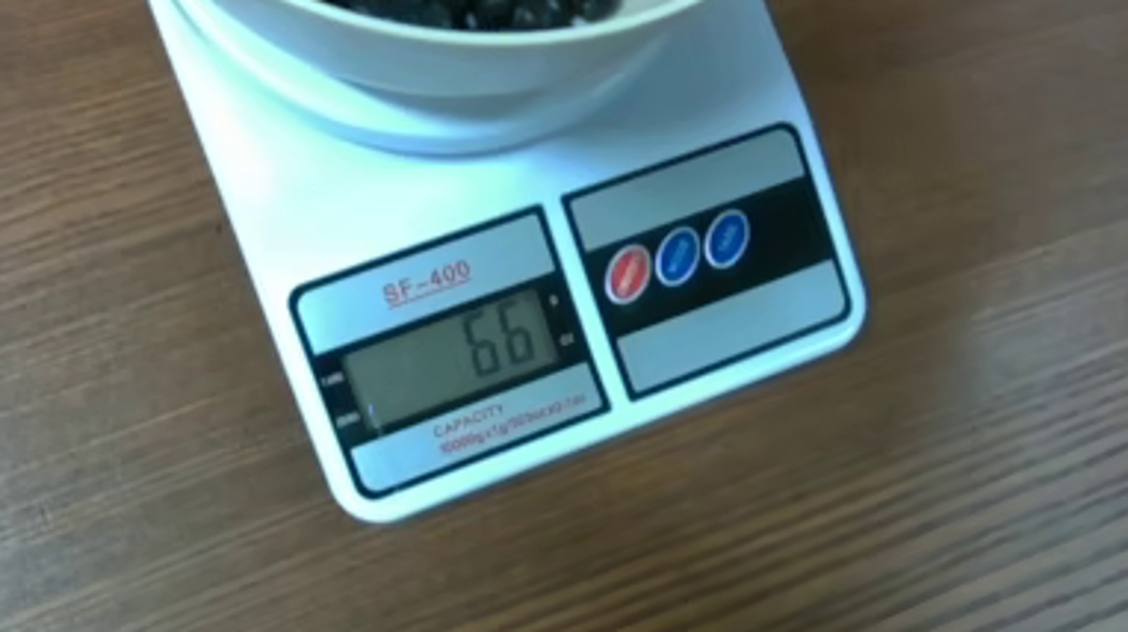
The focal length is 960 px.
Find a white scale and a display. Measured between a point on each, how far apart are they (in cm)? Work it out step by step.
White scale: at (521, 296), depth ≈ 24.2 cm
Display: at (482, 347), depth ≈ 24.1 cm
Difference in the image plane ≈ 1.6 cm
Depth difference = 24.2 − 24.1 = 0.1 cm
Straight-line distance = √(difference in the image plane² + depth difference²) = √(1.6² + 0.1²) = 1.6 cm
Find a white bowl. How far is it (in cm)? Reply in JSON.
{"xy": [284, 13], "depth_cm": 16.2}
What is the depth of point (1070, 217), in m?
0.289
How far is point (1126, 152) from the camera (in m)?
0.293
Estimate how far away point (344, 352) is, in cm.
23.4
